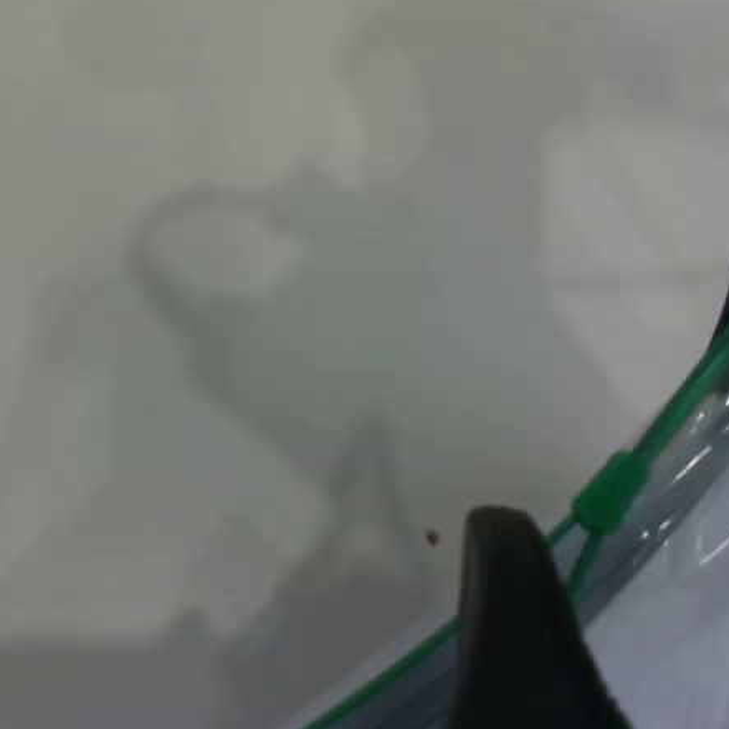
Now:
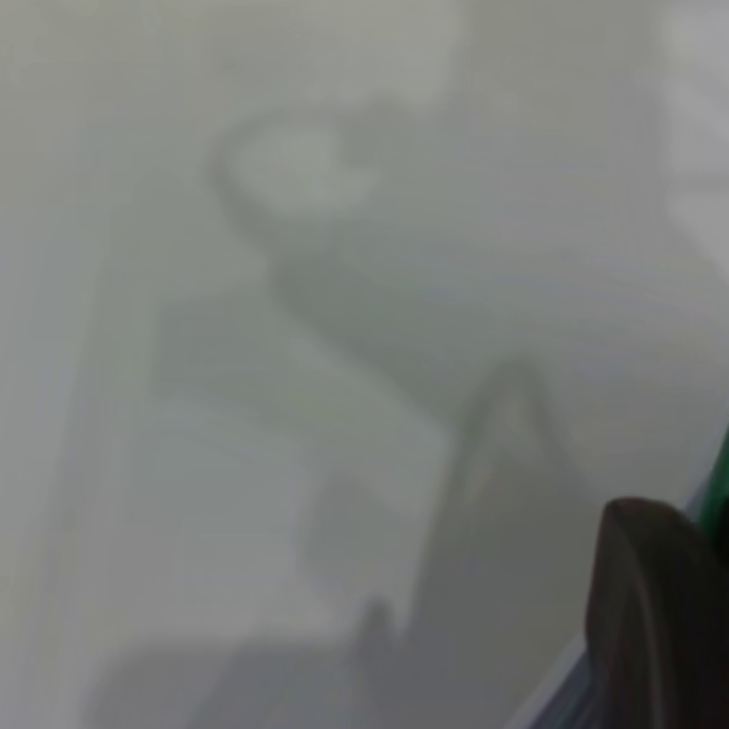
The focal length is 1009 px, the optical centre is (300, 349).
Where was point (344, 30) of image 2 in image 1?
[214, 5]
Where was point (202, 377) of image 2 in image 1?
[52, 300]
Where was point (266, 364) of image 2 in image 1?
[115, 295]
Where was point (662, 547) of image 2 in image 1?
on the gripper
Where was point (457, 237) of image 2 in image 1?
[298, 202]
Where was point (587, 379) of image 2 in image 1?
[398, 337]
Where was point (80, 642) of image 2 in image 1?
out of view
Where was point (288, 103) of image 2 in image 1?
[156, 62]
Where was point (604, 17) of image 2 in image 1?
[442, 30]
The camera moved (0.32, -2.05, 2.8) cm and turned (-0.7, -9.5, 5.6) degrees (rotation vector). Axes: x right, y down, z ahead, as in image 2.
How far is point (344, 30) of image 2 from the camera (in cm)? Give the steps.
Same point in image 1: (214, 5)
Lens distortion: small
Without the rotation = (214, 5) rotated by (0.7, 9.5, -5.6) degrees = (348, -6)
Parallax in y = -6 - 30 = -36 px
Pixels from centre = -6 - 349 = -355 px
Depth = (focal length * move down - pixels from centre * move ahead) / parallax = (1009 * (-2.05) - (-355) * 2.8) / (-36) = (-2068.45 - (-994)) / (-36) = -1074.45 / (-36) = 29.8 cm
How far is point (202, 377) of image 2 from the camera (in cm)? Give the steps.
Same point in image 1: (52, 300)
Lens distortion: small
Without the rotation = (52, 300) rotated by (0.7, 9.5, -5.6) degrees = (220, 305)
Parallax in y = 305 - 377 = -72 px
Pixels from centre = 305 - 349 = -44 px
Depth = (focal length * move down - pixels from centre * move ahead) / parallax = (1009 * (-2.05) - (-44) * 2.8) / (-72) = (-2068.45 - (-123.2)) / (-72) = -1945.25 / (-72) = 27.0 cm
